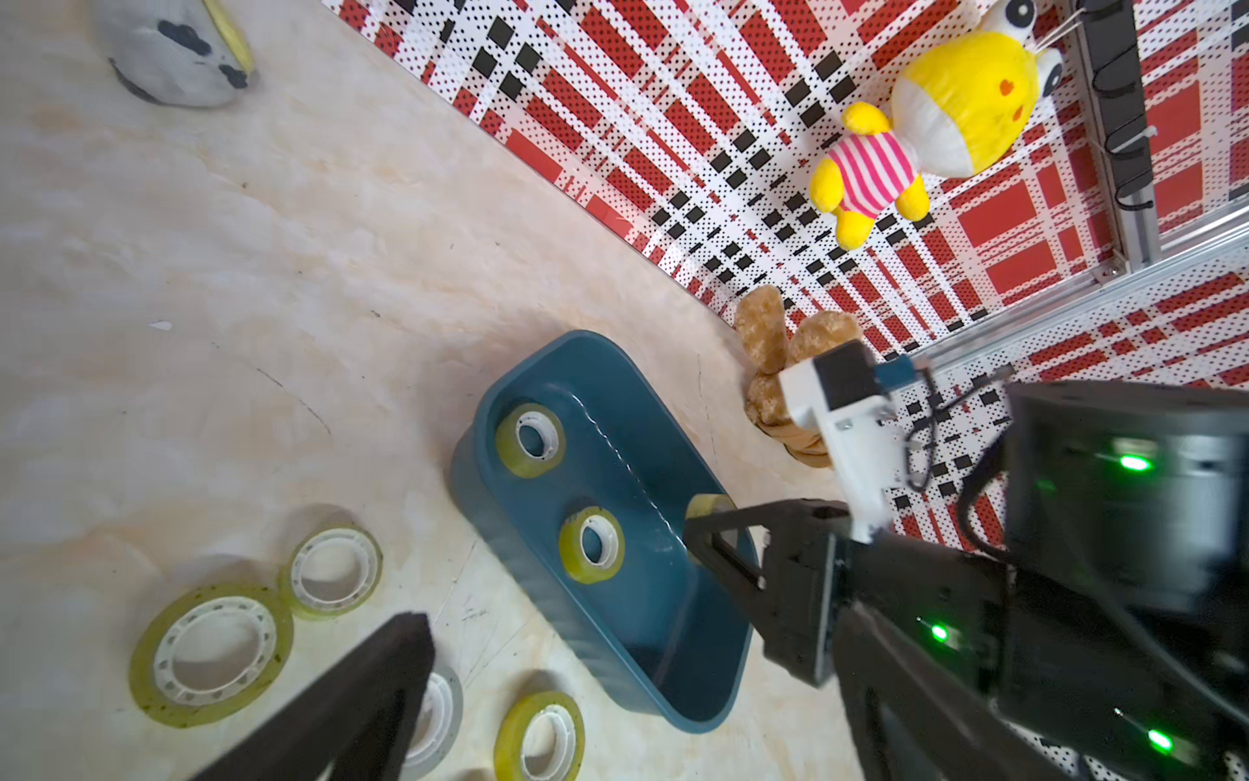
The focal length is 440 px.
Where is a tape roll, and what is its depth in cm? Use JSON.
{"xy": [214, 646], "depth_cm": 18.3}
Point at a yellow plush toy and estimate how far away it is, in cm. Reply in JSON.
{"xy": [965, 99], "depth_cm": 36.9}
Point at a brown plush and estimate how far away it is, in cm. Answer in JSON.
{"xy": [826, 329], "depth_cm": 48.1}
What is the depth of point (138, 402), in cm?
19.7
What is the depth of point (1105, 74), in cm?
39.9
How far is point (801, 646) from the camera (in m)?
0.189
